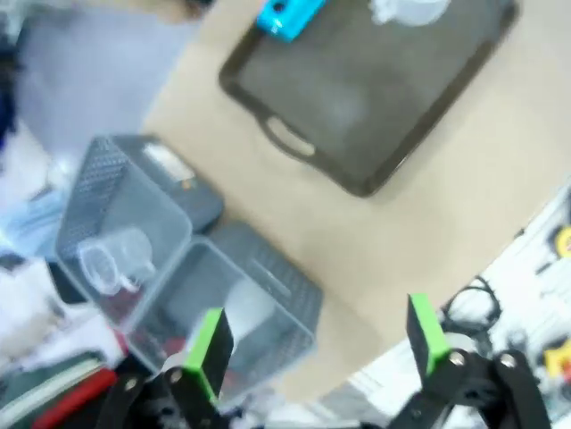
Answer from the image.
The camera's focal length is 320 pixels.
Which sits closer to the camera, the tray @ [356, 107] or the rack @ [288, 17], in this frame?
The rack
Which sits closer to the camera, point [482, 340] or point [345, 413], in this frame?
Point [482, 340]
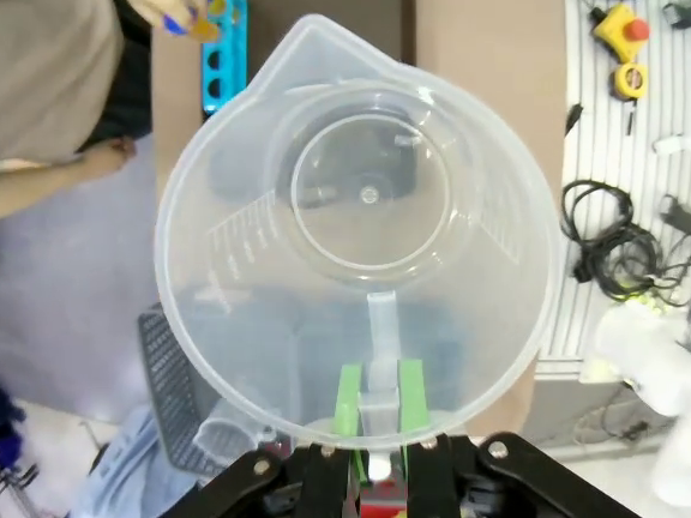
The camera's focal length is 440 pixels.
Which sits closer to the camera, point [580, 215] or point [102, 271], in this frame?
Point [580, 215]
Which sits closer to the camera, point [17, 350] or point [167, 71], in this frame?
Point [167, 71]
